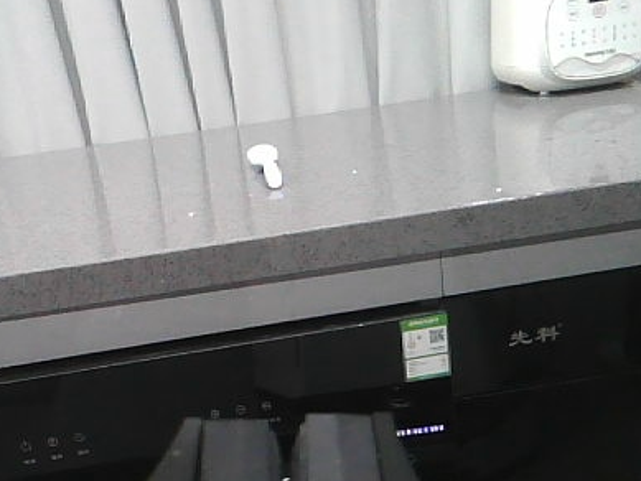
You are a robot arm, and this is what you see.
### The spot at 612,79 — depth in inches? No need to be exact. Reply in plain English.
That's 47 in.

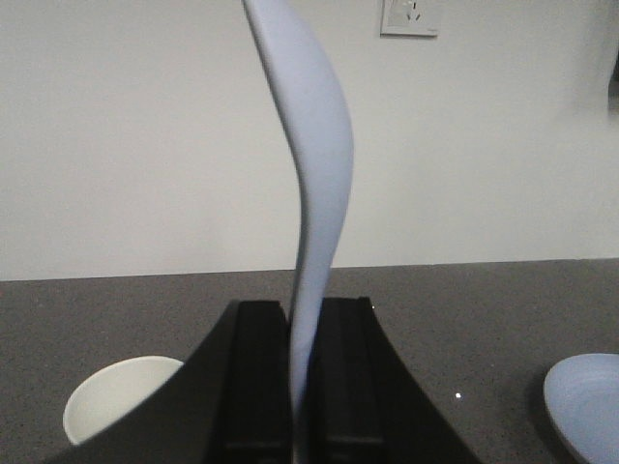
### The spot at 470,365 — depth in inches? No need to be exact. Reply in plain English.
That's 22 in.

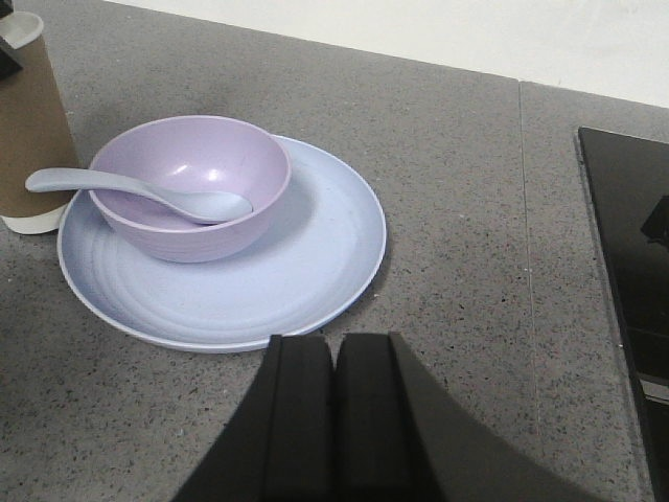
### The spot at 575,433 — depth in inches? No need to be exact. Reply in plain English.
That's 12 in.

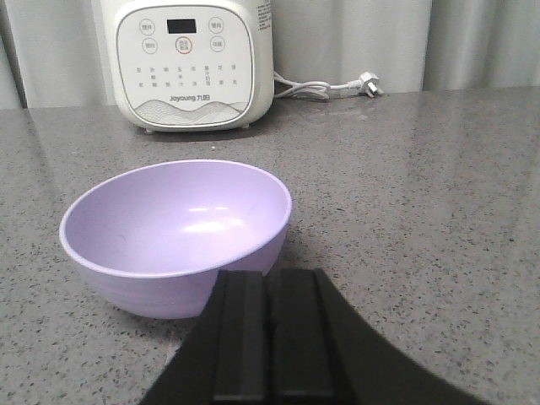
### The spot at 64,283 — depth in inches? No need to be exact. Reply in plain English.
That's 11 in.

